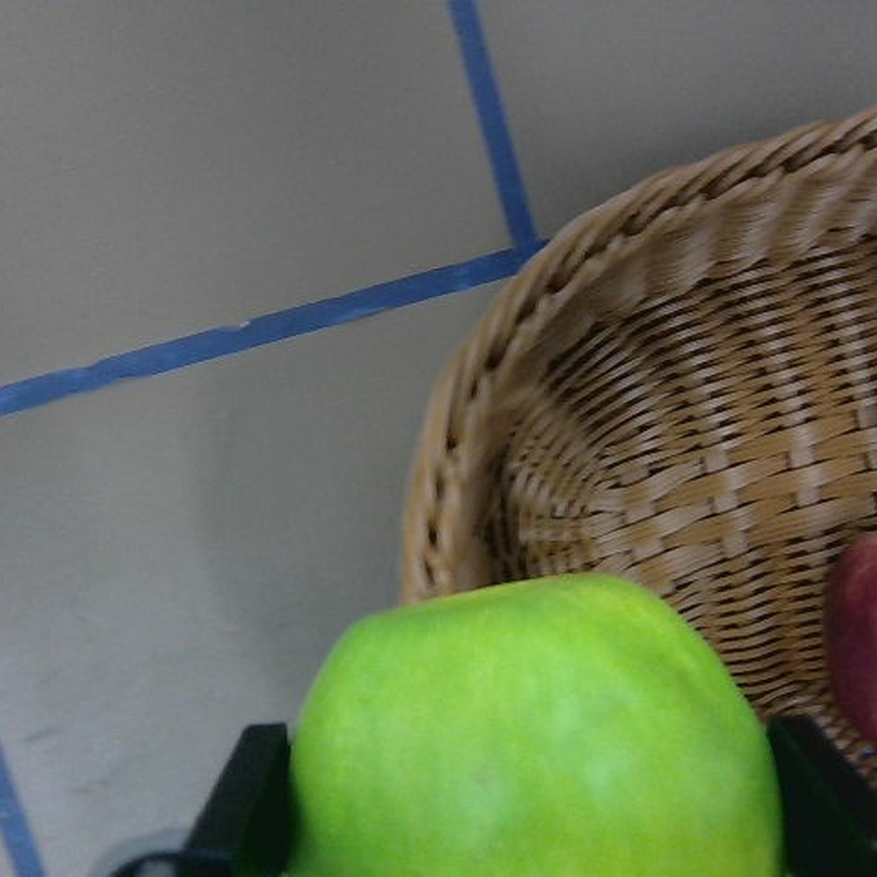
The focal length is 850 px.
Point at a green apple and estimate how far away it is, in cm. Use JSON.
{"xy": [530, 733], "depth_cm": 13.2}
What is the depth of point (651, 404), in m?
0.326
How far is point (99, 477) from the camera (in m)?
0.302
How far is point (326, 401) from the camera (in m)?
0.311
